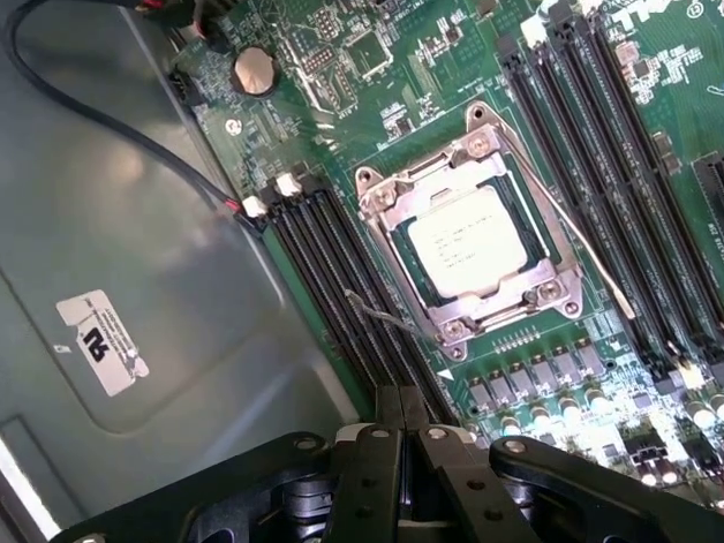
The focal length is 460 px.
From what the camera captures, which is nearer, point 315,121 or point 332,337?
point 315,121

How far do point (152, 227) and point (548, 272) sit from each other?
16.3 centimetres

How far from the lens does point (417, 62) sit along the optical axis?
195mm

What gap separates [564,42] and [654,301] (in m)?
0.11

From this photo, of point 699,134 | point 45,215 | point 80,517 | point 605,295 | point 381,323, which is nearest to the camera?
point 80,517

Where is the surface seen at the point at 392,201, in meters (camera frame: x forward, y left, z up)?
(0.206, -0.014, 0.032)

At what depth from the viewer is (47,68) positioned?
15.9 cm

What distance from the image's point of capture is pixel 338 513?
75 mm

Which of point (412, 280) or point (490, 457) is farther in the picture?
point (412, 280)

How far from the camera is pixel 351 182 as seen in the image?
0.22m

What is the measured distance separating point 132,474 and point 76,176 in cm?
9.7

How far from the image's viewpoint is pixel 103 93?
7.07 inches

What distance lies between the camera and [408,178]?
202 mm

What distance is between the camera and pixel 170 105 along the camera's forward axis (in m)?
0.22

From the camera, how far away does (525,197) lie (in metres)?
0.20

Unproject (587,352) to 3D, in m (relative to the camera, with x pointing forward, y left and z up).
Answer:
(0.199, -0.100, -0.036)

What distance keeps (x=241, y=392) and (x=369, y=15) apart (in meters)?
0.17
